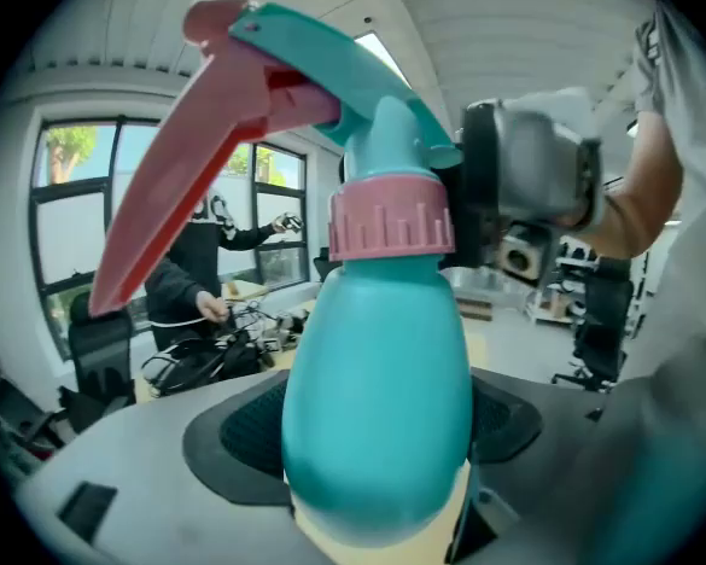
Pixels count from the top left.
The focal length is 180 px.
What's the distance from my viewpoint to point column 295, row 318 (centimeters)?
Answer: Point column 295, row 318 sits about 68.5 centimeters away.
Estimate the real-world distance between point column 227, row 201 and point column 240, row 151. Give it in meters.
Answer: About 0.700 meters.
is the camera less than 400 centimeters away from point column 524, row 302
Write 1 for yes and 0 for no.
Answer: 1
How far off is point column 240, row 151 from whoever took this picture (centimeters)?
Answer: It's roughly 189.4 centimeters from the lens.
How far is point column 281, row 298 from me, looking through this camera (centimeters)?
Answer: Approximately 251.3 centimeters.
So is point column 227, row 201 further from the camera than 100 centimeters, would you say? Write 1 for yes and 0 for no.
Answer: 1
